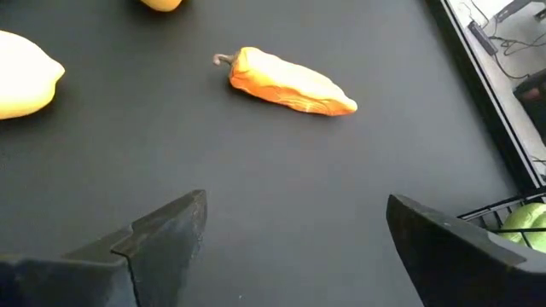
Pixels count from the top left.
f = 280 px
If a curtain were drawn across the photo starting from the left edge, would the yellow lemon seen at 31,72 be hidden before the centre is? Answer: yes
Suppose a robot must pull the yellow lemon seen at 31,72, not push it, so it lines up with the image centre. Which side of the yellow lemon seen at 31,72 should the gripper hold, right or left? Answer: right
